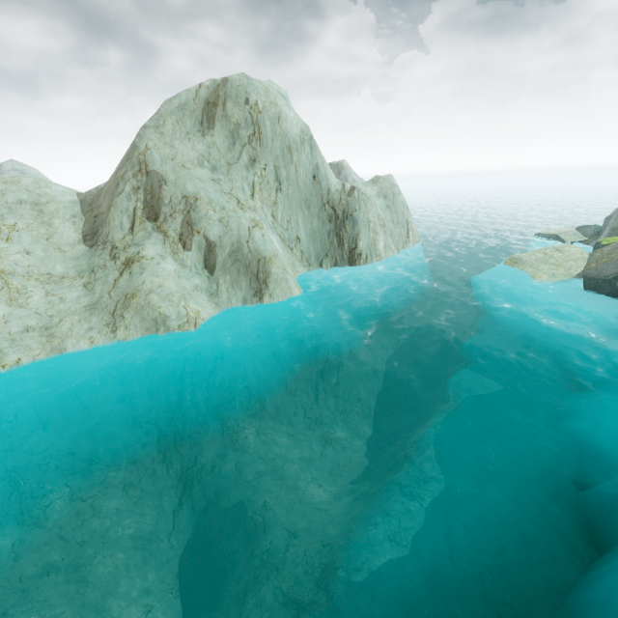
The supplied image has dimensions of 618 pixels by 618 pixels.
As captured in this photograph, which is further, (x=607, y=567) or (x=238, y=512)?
(x=238, y=512)

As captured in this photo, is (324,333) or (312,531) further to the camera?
(324,333)

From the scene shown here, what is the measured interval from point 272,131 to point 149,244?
11968mm

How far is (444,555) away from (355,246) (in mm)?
19828

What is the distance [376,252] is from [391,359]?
29.2 ft

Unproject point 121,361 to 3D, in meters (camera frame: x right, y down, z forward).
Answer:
(-9.01, 2.53, 14.83)

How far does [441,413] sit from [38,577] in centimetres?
1682

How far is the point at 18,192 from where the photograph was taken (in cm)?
1862

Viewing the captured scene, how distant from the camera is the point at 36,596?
9.90 meters

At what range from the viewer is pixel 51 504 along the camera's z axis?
461 inches

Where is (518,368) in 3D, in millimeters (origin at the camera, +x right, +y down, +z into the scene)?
(12083, 3432, 17859)

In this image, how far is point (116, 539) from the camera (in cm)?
1210

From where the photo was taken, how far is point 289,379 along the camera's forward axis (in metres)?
18.6

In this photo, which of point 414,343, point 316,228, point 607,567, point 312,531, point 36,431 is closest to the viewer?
point 607,567

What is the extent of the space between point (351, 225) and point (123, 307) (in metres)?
17.0

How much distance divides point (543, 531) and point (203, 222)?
67.2 ft

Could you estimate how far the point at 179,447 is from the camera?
14.6 m

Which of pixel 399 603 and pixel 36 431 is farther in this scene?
pixel 36 431

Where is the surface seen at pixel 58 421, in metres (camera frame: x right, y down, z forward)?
(-10.89, 4.89, 13.43)

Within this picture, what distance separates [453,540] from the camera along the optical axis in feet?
32.2

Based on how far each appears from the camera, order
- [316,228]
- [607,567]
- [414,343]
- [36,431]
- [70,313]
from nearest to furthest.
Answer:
[607,567]
[36,431]
[70,313]
[316,228]
[414,343]

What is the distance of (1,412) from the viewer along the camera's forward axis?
12.5 meters

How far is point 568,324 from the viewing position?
1733cm
